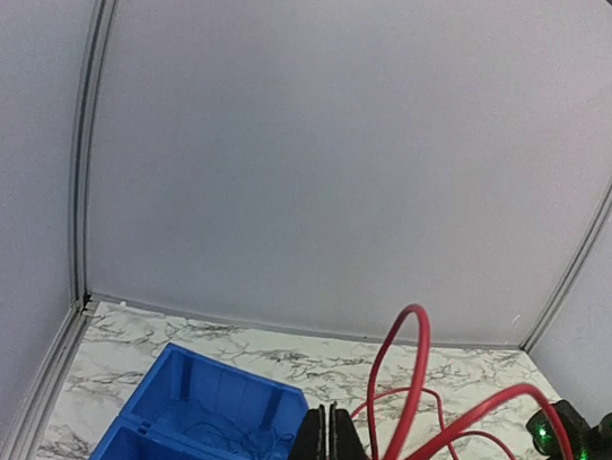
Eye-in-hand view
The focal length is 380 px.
<question>What depth does the camera see the point at (335, 62) at? (in centimetres) Tell me briefly.</question>
<answer>Depth: 59.2 cm.</answer>
<question>How far is the point at (86, 443) from where the picture was taken? (in centimetres) Tell me briefly.</question>
<answer>The camera is 41.8 cm from the point at (86, 443).</answer>
<question>Does the point at (171, 77) appear deeper in the image than the point at (16, 271)?</question>
<answer>Yes.</answer>
<question>Does the point at (40, 31) lie farther from the camera than the point at (93, 310)?</question>
<answer>No.</answer>
<question>I'm checking: the point at (418, 440) further than 100 cm from the camera?</question>
<answer>No.</answer>
